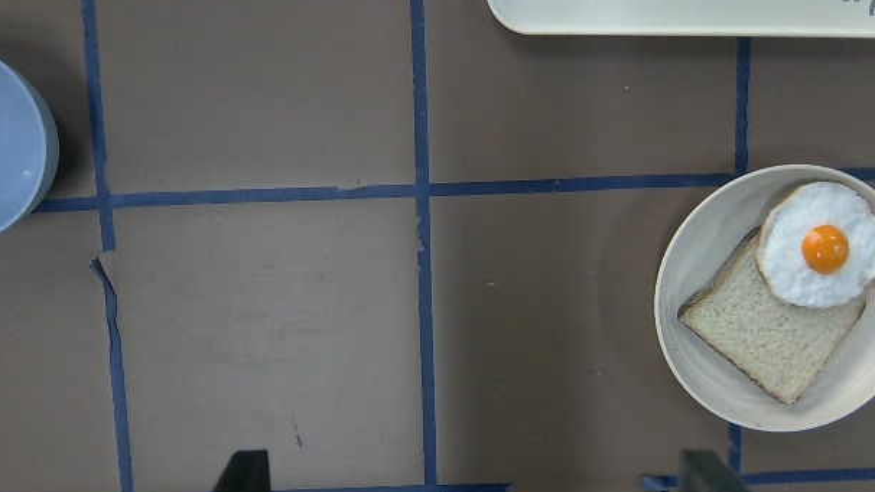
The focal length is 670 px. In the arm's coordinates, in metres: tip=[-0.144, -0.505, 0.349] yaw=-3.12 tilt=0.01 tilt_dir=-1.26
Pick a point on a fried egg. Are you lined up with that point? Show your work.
Fried egg: at (815, 254)
Going straight down, the gripper lands at: (434, 257)
Error right in the picture: about 0.272 m
Error up in the picture: about 0.003 m
Picture right, in the arm's axes = (cos(yaw), sin(yaw)) = (cos(-3.12), sin(-3.12)) = (-1.000, -0.022)
Picture up, in the arm's axes = (-sin(yaw), cos(yaw)) = (0.022, -1.000)
Move = error right * picture right + error up * picture up = 0.272 * (-1.000, -0.022) + 0.003 * (0.022, -1.000) = (-0.272, -0.009) m
Target = tip + move = (-0.144, -0.505) + (-0.272, -0.009) = (-0.416, -0.514) m
Distance to move = sqrt((-0.272)^2 + (-0.009)^2) = 0.272 m
Lined up (within 0.02 m)? 0.272 >= 0.02, so no
